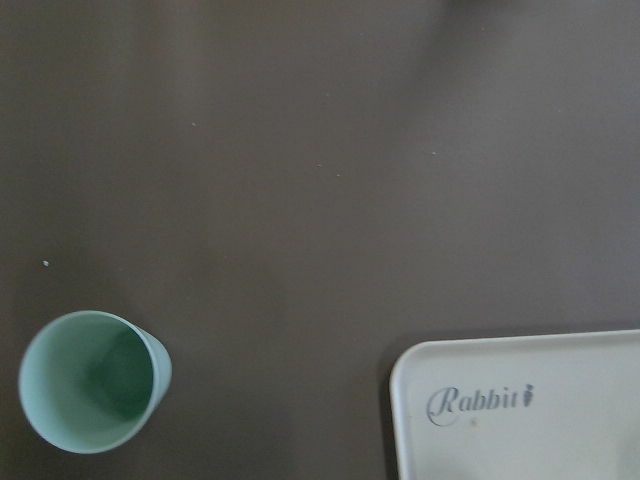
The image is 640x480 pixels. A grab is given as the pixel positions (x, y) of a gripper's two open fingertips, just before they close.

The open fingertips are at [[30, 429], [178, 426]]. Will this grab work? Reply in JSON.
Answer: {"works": true}

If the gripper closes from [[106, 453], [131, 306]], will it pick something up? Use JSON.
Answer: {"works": true}

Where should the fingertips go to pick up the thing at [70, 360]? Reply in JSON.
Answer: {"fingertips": [[97, 306], [112, 452]]}

